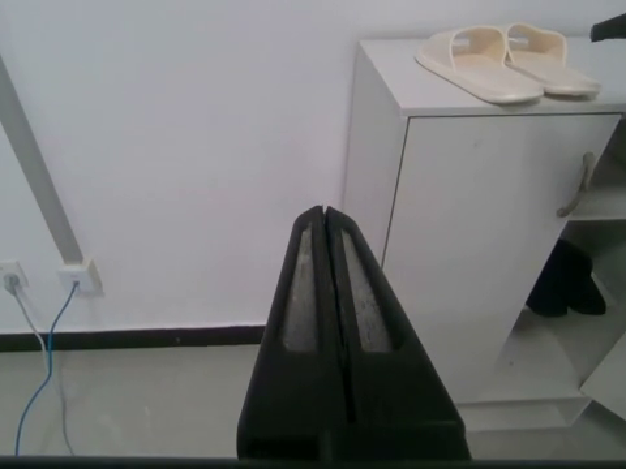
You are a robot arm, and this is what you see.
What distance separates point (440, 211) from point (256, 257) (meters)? Around 0.514 m.
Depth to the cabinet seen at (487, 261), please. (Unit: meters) Around 0.639 m.
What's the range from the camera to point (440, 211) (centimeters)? Around 56.4 cm.
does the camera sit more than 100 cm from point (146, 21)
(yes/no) No.
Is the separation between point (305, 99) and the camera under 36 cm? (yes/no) No.
